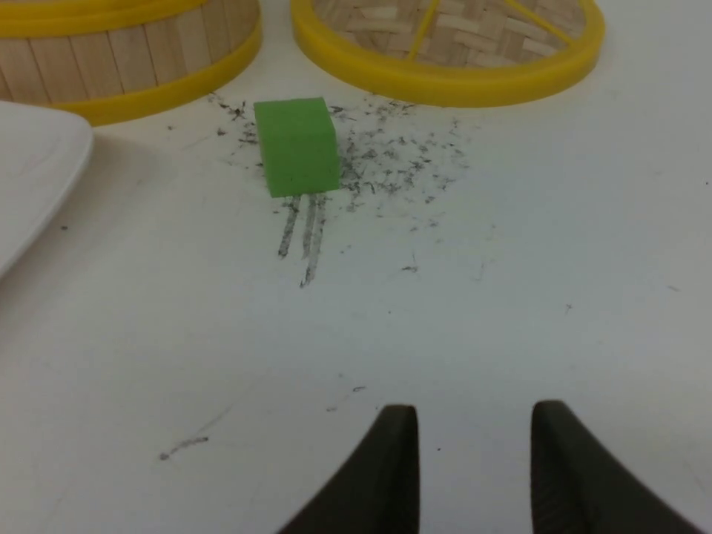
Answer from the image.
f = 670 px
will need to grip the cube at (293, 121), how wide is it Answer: My estimate is 3.6 centimetres.
